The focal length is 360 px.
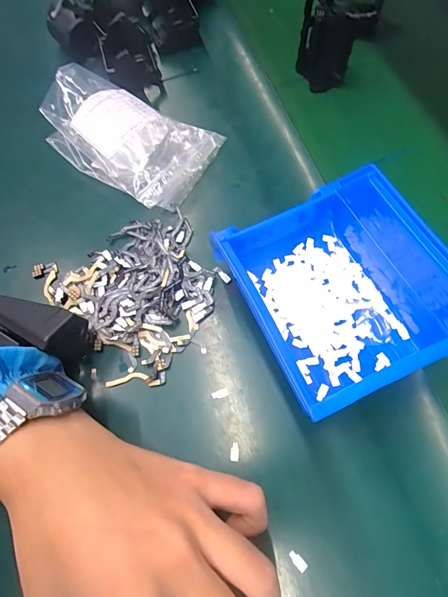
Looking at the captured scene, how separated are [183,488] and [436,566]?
0.140 metres

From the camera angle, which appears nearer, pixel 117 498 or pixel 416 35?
pixel 117 498

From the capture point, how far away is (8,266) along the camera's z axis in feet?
0.989

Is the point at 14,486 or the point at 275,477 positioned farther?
the point at 275,477

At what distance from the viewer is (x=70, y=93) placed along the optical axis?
1.018 feet

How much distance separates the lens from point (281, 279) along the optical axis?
0.267 meters

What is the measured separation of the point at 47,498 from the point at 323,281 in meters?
0.210

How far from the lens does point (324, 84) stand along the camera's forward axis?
1.313 feet

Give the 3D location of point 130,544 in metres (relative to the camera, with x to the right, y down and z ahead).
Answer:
(-0.039, 0.103, 0.149)

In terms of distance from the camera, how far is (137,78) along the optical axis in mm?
390

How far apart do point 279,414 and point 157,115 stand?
28.0 cm

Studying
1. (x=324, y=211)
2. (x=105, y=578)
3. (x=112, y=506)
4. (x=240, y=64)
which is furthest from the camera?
(x=240, y=64)

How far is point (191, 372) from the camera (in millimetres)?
248

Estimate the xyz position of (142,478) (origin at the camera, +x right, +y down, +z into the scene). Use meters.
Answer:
(-0.041, 0.090, 0.178)

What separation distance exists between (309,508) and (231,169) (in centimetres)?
27.2

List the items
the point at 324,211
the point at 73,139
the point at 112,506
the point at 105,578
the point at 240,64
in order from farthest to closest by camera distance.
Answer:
the point at 240,64
the point at 73,139
the point at 324,211
the point at 112,506
the point at 105,578

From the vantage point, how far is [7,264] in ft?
0.989

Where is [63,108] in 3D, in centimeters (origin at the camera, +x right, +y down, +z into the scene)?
(-14.1, -16.6, 31.1)

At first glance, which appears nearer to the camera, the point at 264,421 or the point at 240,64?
the point at 264,421

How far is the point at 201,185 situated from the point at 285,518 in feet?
0.870

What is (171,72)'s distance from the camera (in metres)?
0.414

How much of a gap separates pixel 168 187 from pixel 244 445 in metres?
0.215

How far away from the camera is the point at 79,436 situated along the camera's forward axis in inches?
7.47
